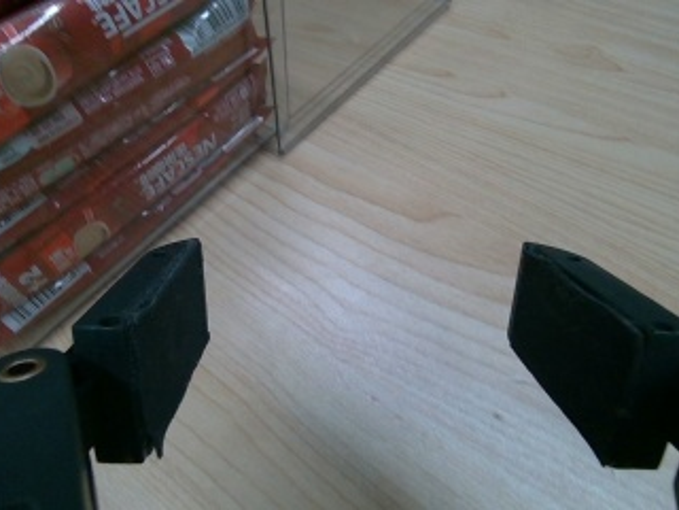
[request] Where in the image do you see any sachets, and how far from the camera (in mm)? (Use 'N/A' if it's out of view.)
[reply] (30, 139), 124 millimetres
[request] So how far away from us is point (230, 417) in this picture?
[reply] 151 millimetres
